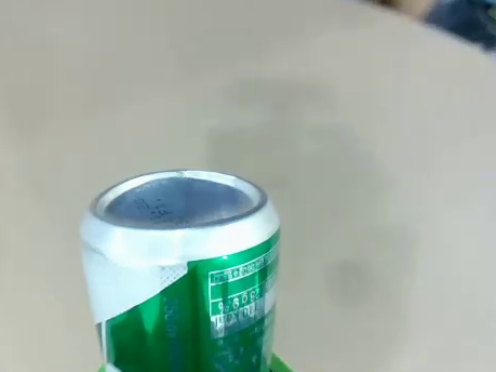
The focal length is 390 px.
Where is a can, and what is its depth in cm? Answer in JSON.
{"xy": [182, 242], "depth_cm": 7.6}
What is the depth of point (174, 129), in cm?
31.7
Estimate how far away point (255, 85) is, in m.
0.31
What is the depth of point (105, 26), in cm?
29.8
